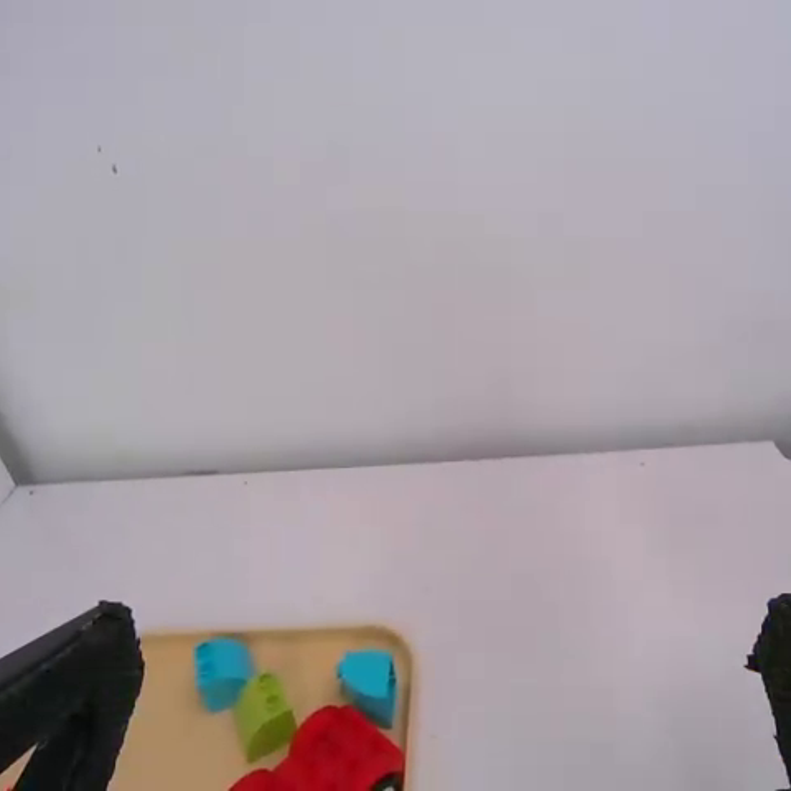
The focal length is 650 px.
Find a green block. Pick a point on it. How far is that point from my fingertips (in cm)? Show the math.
Where the fingertips would meet: pixel (449, 635), depth ≈ 9.5 cm
Green block: pixel (266, 716), depth ≈ 36.3 cm
Ahead = object depth - fingertip depth = 36.3 - 9.5 = 26.8 cm
Right of the fingertips ≈ -10.3 cm
Down from the fingertips ≈ 14.4 cm
Total distance = √(ahead² + right² + down²) = √(26.8² + (-10.3)² + 14.4²) = 32.1 cm
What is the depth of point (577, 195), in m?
0.497
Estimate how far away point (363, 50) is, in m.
0.446
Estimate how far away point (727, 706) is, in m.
0.377
